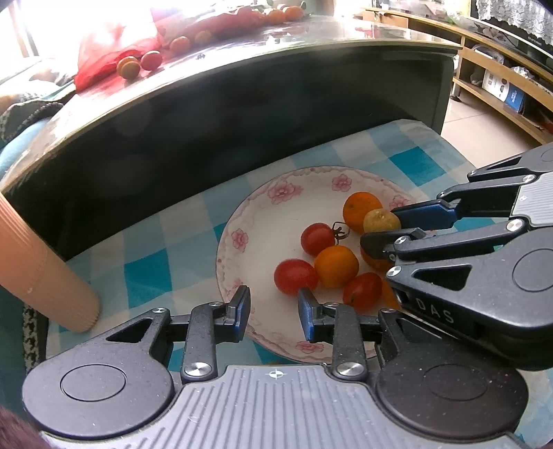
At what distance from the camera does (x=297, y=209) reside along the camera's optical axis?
0.248 metres

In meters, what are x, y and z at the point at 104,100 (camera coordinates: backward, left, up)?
(-0.214, 0.192, 0.149)

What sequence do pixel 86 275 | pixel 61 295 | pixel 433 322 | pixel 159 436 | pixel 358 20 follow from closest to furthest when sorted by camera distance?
pixel 159 436 < pixel 433 322 < pixel 61 295 < pixel 86 275 < pixel 358 20

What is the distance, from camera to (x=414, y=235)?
0.118 meters

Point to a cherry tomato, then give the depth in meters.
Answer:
[296,276], 0.184 meters

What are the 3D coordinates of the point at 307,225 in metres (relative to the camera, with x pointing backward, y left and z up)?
(-0.240, -0.029, 0.008)

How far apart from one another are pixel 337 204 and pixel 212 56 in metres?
0.202

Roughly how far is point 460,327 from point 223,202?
25.6cm

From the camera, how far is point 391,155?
0.290 meters

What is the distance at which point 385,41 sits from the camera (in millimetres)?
205

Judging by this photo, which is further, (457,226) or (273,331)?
(457,226)

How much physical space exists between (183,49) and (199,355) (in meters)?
0.406

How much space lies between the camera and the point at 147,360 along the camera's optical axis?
0.201 feet

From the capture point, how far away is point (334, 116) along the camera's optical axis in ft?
0.918

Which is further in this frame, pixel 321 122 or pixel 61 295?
pixel 321 122

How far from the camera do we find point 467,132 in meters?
0.790

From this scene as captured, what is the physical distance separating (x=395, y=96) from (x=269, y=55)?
192 millimetres

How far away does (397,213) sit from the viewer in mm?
160
